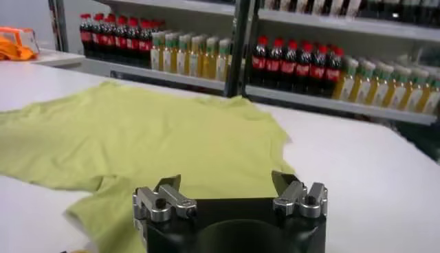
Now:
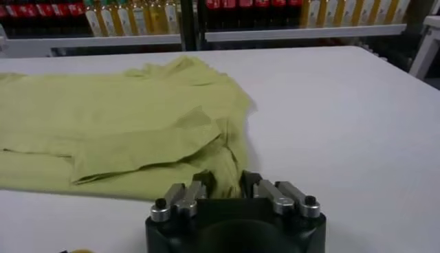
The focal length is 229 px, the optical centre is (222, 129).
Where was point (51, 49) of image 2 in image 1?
[111, 71]
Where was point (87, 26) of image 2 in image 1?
[148, 60]
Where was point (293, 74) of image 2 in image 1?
[323, 137]
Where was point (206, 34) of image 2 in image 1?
[247, 87]
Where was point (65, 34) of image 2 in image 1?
[129, 63]
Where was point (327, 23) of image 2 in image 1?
[359, 100]
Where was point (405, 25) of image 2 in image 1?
[435, 117]
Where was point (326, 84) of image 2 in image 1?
[351, 152]
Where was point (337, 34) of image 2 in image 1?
[367, 112]
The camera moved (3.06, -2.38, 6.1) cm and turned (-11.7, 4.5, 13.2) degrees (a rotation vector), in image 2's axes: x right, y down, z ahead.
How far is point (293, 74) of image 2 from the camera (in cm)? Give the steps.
Match in image 1: (323, 137)
Lens distortion: small
With the camera's turn undone = (323, 137) rotated by (11.7, -4.5, -13.2) degrees = (298, 69)
Shift in x = 298 - 293 = 5 px, too small to triangulate
Depth by eye ≈ 45.9 cm
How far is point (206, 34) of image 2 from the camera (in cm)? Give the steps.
Match in image 1: (247, 87)
Lens distortion: small
With the camera's turn undone = (247, 87) rotated by (11.7, -4.5, -13.2) degrees = (214, 34)
Shift in x = 214 - 206 = 8 px, too small to triangulate
Depth by eye ≈ 100.9 cm
